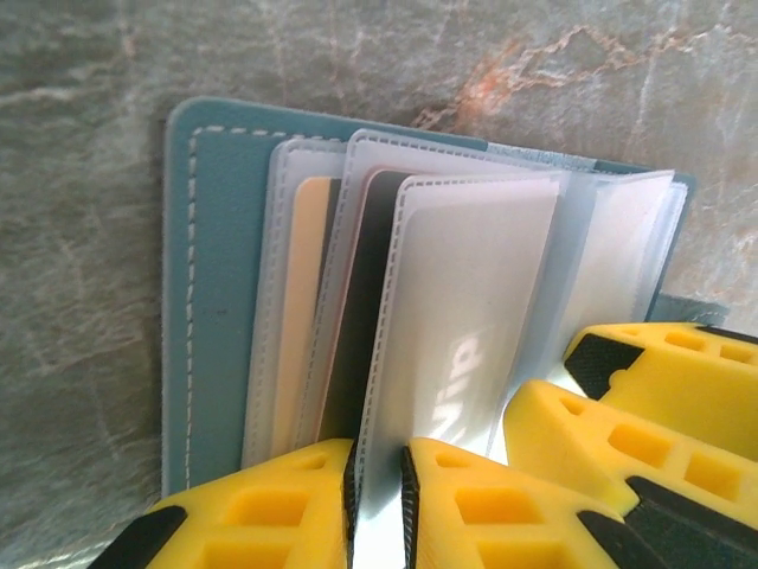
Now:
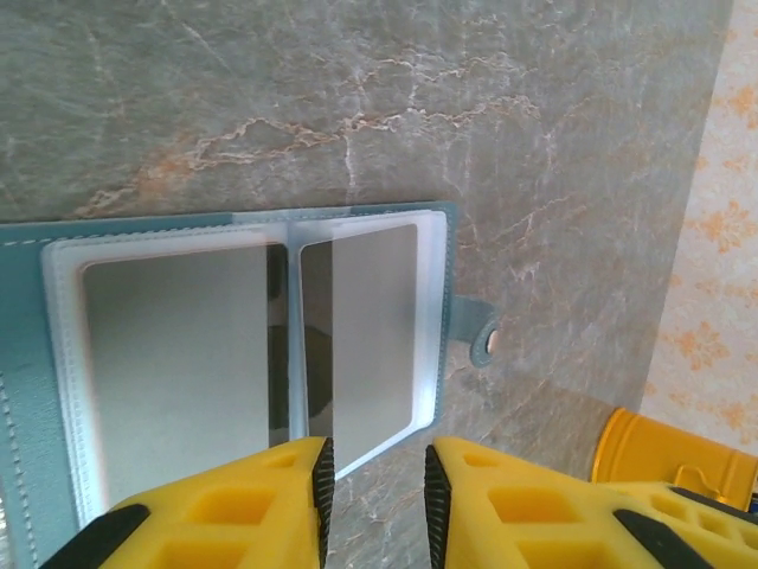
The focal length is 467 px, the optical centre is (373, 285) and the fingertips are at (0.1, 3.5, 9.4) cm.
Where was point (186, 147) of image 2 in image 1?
[511, 59]
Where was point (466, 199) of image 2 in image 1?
[726, 150]
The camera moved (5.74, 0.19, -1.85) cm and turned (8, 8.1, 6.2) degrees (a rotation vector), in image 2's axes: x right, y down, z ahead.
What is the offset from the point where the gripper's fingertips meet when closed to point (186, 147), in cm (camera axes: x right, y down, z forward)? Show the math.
Match in image 1: (511, 59)
Lens distortion: small
With the camera's turn undone = (511, 59) rotated by (-8, -8.1, -6.2) degrees = (417, 131)
Shift in x = 417 - 186 = 231 px
Pixels from centre = 417 - 373 = 44 px
Depth = (focal length * move right - pixels from centre * move ahead) / shift = (467 * 5.74 - 44 * (-1.85)) / 231 = (2680.58 - (-81.4)) / 231 = 2761.98 / 231 = 12.0 cm
Right of the camera = (x - centre x) * depth / focal length = (186 - 373) * 12.0 / 467 = -4.8 cm
Down from the camera = (y - centre y) * depth / focal length = (147 - 285) * 12.0 / 467 = -3.5 cm
Offset = (right, down, depth) - fingertips = (-4.8, -3.5, 12.0) - (0.1, 3.5, 9.4) = (-4.9, -7.0, 2.6) cm
Between the fingers? no
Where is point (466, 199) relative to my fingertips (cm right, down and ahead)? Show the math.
Match in image 1: (726, 150)
Lens distortion: small
With the camera's turn undone = (726, 150) rotated by (-8, -8.1, -6.2) degrees = (612, 197)
Shift in x = 612 - 466 = 146 px
Pixels from centre = 612 - 373 = 239 px
Depth = (focal length * move right - pixels from centre * move ahead) / shift = (467 * 5.74 - 239 * (-1.85)) / 146 = (2680.58 - (-442.15)) / 146 = 3122.73 / 146 = 21.4 cm
Right of the camera = (x - centre x) * depth / focal length = (466 - 373) * 21.4 / 467 = 4.3 cm
Down from the camera = (y - centre y) * depth / focal length = (199 - 285) * 21.4 / 467 = -3.9 cm
Offset = (right, down, depth) - fingertips = (4.3, -3.9, 21.4) - (0.1, 3.5, 9.4) = (4.2, -7.4, 12.0) cm
Between the fingers? no
